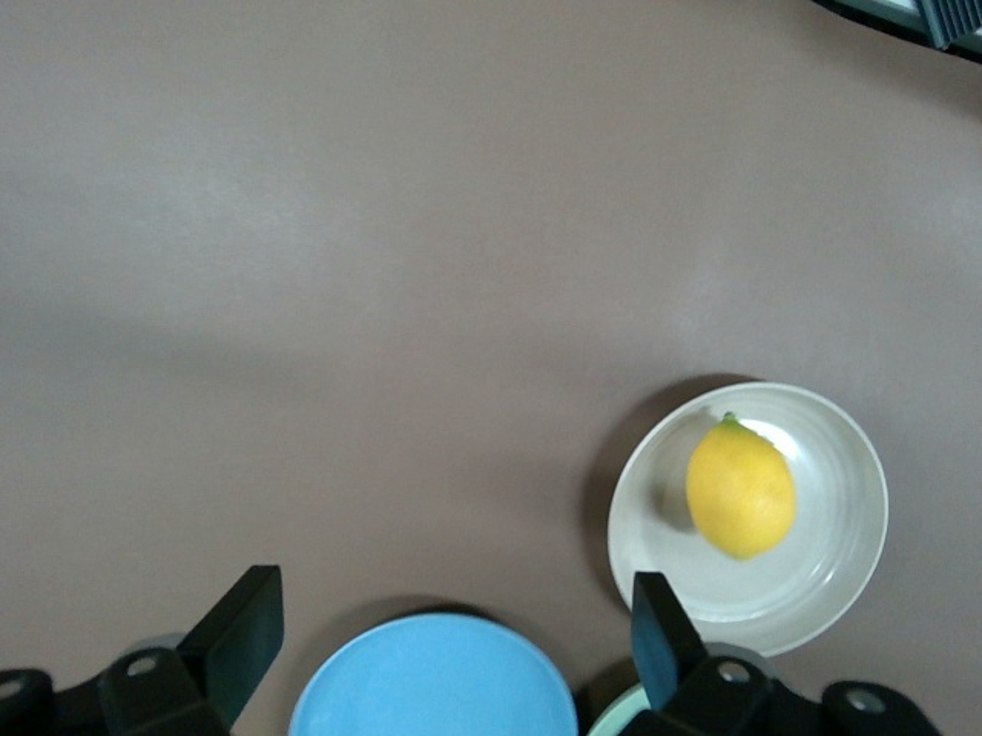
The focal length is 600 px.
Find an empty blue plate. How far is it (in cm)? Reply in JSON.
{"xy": [436, 684], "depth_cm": 42.3}
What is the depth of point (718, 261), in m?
0.403
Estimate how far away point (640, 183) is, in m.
0.392
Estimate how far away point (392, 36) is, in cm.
36.9
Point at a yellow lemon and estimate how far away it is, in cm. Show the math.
Location: (741, 488)
Opposite edges: (707, 539), (773, 445)
Size in pixels = sqrt((773 - 707)**2 + (539 - 445)**2) = 115 px
True size ~ 7.2 cm
Depth = focal length * true size / size in pixels = 600 * 7.2 / 115 = 37.6 cm
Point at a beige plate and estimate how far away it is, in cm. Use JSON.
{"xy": [841, 529], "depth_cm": 42.1}
